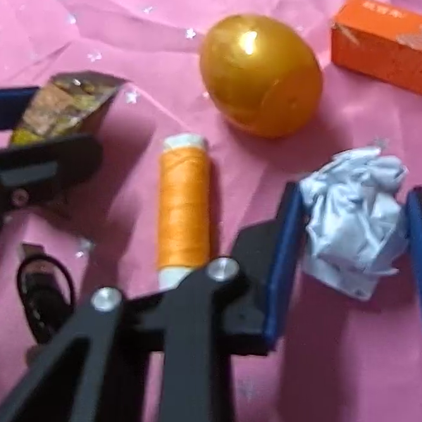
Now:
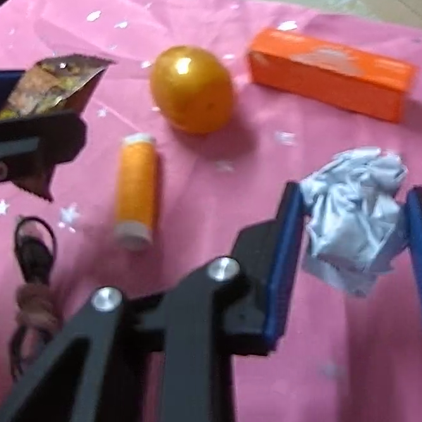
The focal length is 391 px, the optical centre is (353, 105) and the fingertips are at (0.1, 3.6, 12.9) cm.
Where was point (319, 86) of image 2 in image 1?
[420, 77]
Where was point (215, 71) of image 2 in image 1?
[295, 53]
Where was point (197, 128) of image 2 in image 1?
[270, 131]
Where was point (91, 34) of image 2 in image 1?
out of view
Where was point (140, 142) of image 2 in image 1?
[187, 146]
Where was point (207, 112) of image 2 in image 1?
[287, 109]
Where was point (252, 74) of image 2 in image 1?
[333, 54]
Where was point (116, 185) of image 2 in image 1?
[159, 204]
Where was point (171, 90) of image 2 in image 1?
[232, 74]
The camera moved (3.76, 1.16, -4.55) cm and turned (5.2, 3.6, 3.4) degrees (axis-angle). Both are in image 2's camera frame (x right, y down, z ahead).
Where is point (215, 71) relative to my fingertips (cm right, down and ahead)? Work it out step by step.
Same point in image 1: (295, 53)
Lens distortion: too large to triangulate
Depth ≈ 17.8 cm
Right of the camera ≈ -6.6 cm
Down from the camera ≈ -1.7 cm
From the fingertips = (right, down, depth) - fingertips = (-6.6, -1.7, 17.8) - (0.1, 3.6, 12.9) = (-6.7, -5.3, 4.9) cm
Between the fingers? no
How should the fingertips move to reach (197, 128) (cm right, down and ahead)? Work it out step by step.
Same point in image 1: (270, 131)
Lens distortion: too large to triangulate
Depth ≈ 17.9 cm
Right of the camera ≈ -7.6 cm
Down from the camera ≈ 1.1 cm
From the fingertips = (right, down, depth) - fingertips = (-7.6, 1.1, 17.9) - (0.1, 3.6, 12.9) = (-7.7, -2.5, 5.0) cm
Between the fingers? no
